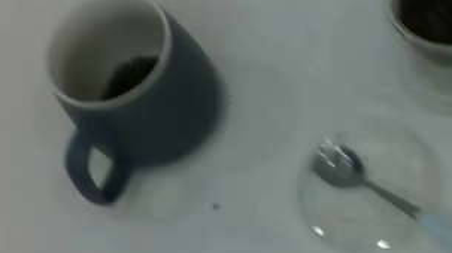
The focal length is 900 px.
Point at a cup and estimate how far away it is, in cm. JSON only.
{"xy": [152, 121], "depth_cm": 53.1}
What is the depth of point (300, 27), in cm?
60.4
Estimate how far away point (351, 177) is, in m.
0.556
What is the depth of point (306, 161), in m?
0.567
